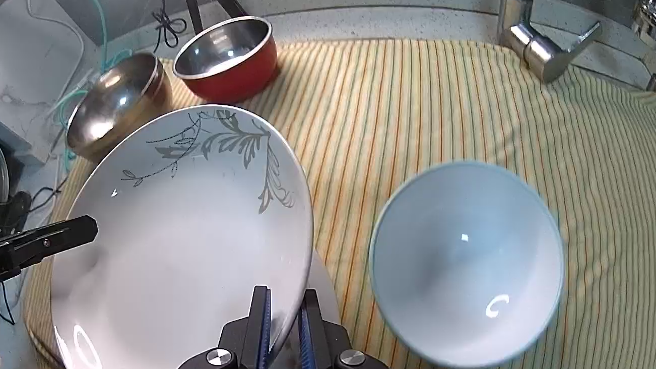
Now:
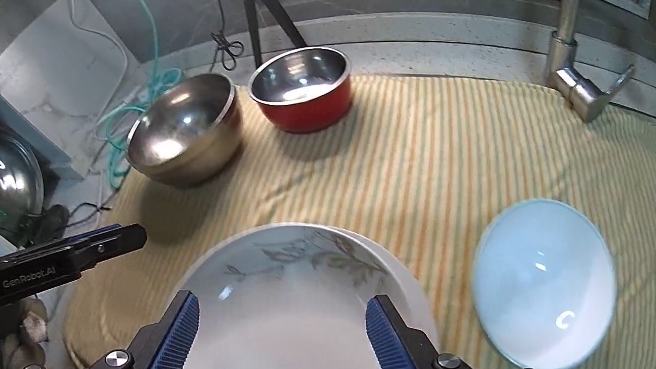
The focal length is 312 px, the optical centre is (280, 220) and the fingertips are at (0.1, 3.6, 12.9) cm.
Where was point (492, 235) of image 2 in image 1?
[398, 199]
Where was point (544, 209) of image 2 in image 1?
[471, 173]
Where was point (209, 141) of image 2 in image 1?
[132, 119]
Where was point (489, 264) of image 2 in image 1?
[393, 234]
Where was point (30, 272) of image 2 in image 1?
out of view
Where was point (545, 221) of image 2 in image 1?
[473, 186]
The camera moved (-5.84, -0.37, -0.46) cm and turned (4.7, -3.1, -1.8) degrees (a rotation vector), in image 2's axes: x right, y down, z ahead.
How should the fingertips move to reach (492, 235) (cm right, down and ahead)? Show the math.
In image 1: (398, 199)
Lens distortion: too large to triangulate
Estimated depth ≈ 15.8 cm
Right of the camera ≈ 12.9 cm
Down from the camera ≈ 0.9 cm
Offset = (right, down, depth) - fingertips = (12.9, 0.9, 15.8) - (0.1, 3.6, 12.9) = (12.8, -2.7, 2.9) cm
Would closing now pinch that exact spot? no
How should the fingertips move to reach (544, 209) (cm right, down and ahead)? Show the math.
In image 1: (471, 173)
Lens distortion: too large to triangulate
Estimated depth ≈ 15.0 cm
Right of the camera ≈ 17.3 cm
Down from the camera ≈ -0.7 cm
Offset = (right, down, depth) - fingertips = (17.3, -0.7, 15.0) - (0.1, 3.6, 12.9) = (17.2, -4.3, 2.1) cm
Would closing now pinch that exact spot? no
